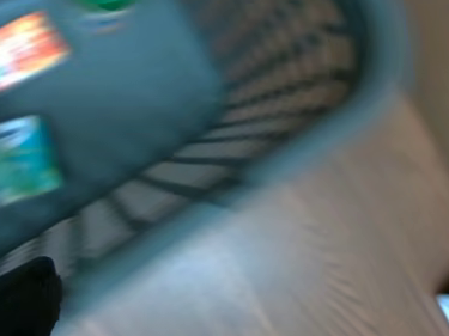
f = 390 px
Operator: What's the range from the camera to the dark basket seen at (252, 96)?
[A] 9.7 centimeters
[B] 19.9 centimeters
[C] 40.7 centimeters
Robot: [C] 40.7 centimeters
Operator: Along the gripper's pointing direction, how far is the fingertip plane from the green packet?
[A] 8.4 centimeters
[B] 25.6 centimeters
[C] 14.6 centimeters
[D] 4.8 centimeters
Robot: [B] 25.6 centimeters
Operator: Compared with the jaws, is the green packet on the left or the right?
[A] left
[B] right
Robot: [A] left
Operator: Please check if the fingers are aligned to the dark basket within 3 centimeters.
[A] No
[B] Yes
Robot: [A] No
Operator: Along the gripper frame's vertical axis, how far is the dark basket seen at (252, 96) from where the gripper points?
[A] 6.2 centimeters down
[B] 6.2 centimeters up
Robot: [A] 6.2 centimeters down
